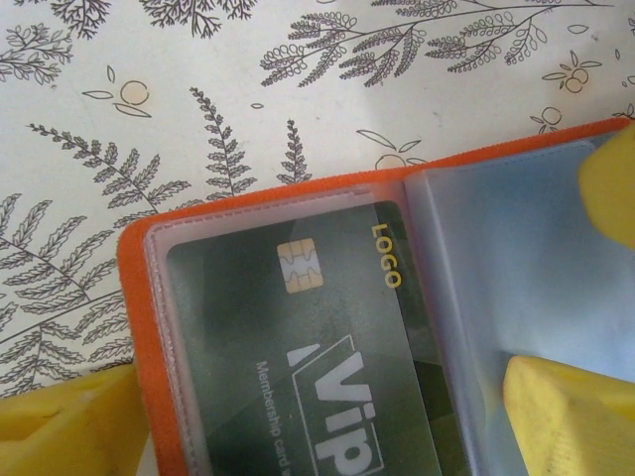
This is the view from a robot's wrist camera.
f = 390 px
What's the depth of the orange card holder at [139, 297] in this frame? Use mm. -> 81 mm.
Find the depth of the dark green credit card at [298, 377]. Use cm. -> 8.3 cm.
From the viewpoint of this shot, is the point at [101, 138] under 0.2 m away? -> Yes.
